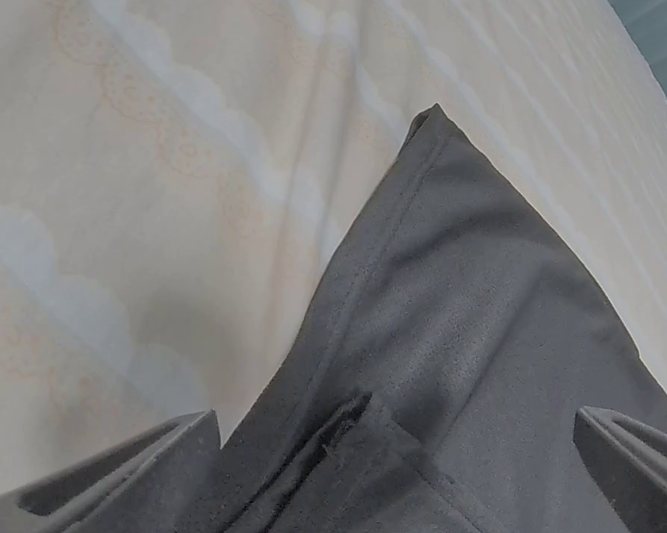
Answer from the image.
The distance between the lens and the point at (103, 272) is 10.6 cm.
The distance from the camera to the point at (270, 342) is 12.7 cm.
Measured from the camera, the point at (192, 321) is 11.6 cm away.
